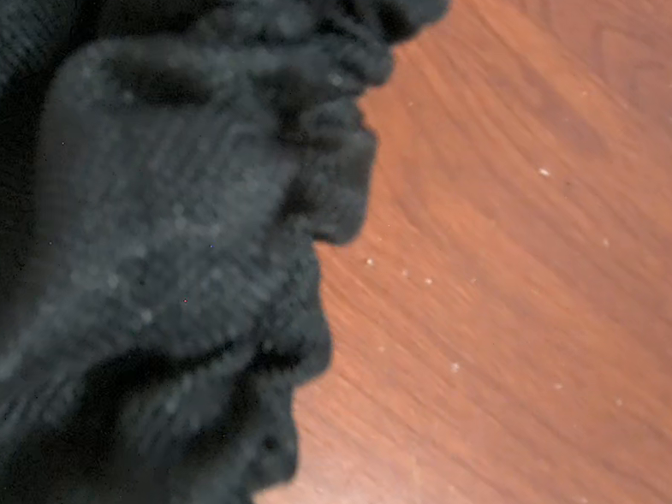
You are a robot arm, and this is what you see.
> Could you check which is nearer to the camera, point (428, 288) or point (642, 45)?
point (428, 288)
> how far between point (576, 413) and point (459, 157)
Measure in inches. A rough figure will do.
about 3 in
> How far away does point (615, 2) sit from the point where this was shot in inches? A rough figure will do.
about 9 in
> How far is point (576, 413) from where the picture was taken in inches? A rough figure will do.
about 7 in
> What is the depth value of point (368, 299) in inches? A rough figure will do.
about 6 in
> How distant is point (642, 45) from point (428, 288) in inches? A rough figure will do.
about 5 in
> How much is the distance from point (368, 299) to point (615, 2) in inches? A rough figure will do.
about 6 in
